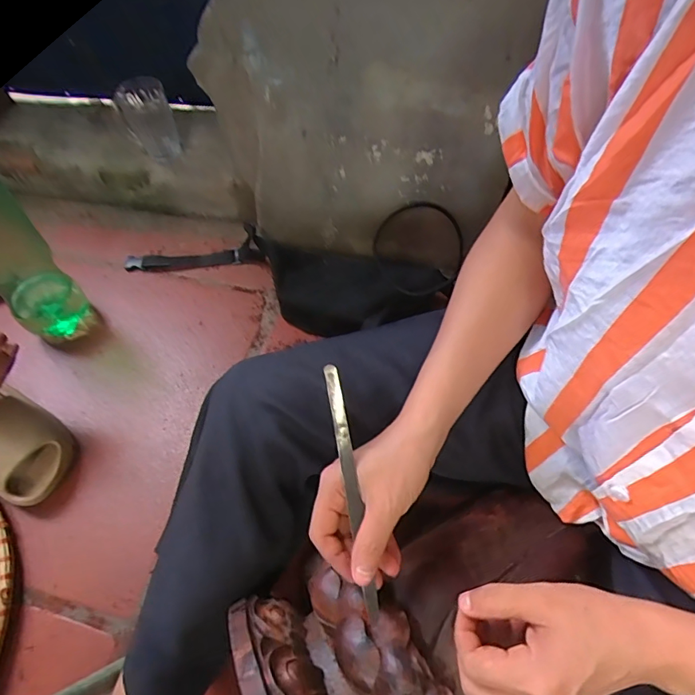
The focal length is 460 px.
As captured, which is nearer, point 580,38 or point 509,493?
point 580,38

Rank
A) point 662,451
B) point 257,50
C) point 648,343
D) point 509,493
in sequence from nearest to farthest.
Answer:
1. point 648,343
2. point 662,451
3. point 509,493
4. point 257,50

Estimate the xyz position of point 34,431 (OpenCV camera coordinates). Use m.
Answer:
(-0.410, 0.110, 0.601)

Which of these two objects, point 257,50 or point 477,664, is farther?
point 257,50

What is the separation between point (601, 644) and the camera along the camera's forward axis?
0.872 ft

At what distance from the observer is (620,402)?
25.5 cm

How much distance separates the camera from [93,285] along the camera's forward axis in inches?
29.99

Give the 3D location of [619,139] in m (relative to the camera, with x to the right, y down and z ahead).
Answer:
(0.120, -0.092, 0.203)

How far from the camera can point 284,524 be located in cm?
42.3

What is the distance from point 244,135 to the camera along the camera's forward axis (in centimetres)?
76.5

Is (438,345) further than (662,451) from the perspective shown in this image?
Yes

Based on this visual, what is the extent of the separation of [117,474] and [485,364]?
0.513 metres

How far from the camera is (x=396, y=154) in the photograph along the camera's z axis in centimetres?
65.8

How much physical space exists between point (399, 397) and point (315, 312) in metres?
0.313

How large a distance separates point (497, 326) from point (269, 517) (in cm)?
26.0

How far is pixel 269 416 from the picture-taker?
384mm

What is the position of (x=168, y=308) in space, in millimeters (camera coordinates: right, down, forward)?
(-295, -64, 755)

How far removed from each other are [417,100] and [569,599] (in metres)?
0.576

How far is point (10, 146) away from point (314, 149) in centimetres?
56.3

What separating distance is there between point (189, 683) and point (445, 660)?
234 millimetres

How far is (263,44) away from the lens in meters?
0.587

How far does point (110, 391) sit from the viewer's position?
68.2 centimetres

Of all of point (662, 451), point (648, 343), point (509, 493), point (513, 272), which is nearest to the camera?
point (648, 343)
